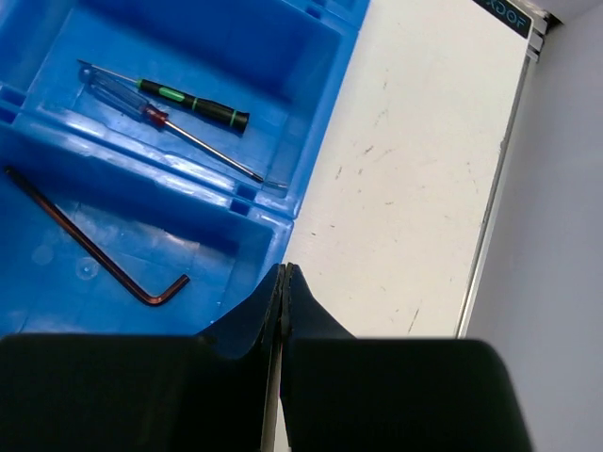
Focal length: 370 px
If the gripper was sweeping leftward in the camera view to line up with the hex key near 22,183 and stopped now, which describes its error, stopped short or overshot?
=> stopped short
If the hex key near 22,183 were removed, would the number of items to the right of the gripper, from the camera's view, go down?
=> no
